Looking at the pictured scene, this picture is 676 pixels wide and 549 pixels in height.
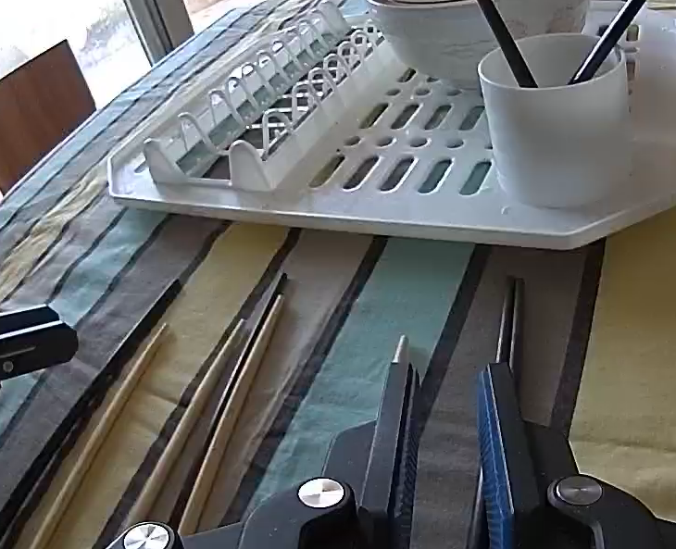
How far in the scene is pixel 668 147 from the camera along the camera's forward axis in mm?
243

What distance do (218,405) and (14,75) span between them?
1.148 metres

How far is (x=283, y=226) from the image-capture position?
12.53 inches

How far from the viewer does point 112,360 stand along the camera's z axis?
10.81 inches

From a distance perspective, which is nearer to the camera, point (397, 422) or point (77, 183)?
point (397, 422)

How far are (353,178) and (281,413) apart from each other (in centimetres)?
14.9

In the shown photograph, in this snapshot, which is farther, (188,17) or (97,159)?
(188,17)

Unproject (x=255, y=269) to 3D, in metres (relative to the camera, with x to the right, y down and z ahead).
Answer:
(-0.044, -0.002, 0.297)

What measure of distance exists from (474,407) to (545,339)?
0.041m

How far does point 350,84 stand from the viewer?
15.33 inches

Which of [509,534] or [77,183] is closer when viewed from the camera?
[509,534]

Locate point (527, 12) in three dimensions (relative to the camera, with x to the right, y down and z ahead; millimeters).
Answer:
(101, -146, 281)

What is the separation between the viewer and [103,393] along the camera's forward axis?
0.870ft

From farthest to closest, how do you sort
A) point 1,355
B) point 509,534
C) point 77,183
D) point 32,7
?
1. point 32,7
2. point 77,183
3. point 1,355
4. point 509,534

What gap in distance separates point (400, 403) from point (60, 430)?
0.214 meters

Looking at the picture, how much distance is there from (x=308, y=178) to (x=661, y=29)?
278mm

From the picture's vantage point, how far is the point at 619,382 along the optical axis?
0.188 metres

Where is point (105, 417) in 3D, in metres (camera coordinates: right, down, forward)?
(-0.112, 0.068, 0.249)

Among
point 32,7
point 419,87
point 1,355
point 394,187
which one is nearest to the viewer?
point 1,355

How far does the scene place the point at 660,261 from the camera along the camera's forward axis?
0.219m

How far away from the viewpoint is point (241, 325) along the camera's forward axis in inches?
10.55

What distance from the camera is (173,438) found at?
0.754 feet

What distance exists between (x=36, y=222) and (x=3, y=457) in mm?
233
